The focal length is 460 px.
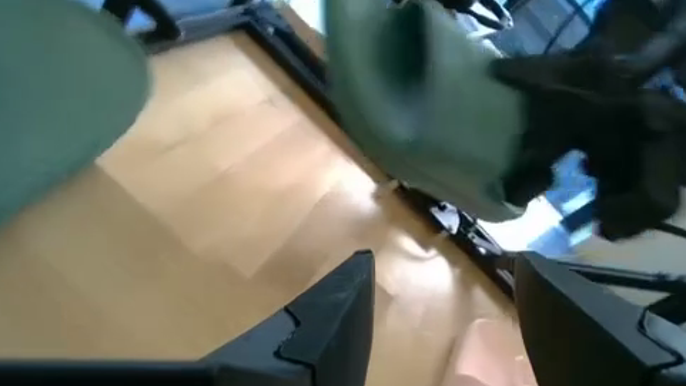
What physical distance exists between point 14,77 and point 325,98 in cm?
49.8

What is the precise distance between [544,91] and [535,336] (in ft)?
0.852

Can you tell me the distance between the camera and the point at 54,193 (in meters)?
0.217

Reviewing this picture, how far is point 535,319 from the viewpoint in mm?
75

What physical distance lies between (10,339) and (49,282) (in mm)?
25

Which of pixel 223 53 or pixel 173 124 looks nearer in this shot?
pixel 173 124

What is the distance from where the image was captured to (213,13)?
61.7cm

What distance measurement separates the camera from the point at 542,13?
112.80 inches

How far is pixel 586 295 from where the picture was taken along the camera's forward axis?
2.97 inches

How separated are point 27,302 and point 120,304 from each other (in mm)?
32

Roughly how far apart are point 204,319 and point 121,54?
14.0 cm

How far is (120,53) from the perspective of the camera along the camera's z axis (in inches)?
9.67

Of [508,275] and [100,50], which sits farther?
[100,50]

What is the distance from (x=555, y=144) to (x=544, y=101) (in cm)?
3.3

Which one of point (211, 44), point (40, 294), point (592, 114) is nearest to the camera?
point (40, 294)

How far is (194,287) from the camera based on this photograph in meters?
0.232

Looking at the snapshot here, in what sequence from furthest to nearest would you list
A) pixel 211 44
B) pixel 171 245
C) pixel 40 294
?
pixel 211 44 > pixel 171 245 > pixel 40 294

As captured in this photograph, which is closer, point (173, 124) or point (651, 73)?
point (651, 73)

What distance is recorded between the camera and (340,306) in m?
0.074

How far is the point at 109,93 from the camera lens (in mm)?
231

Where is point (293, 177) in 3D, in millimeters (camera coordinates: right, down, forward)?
(-57, -19, 559)

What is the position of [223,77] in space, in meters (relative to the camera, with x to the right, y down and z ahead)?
(-0.144, -0.141, 0.581)

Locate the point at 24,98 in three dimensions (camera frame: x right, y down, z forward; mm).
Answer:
(-130, -39, 203)
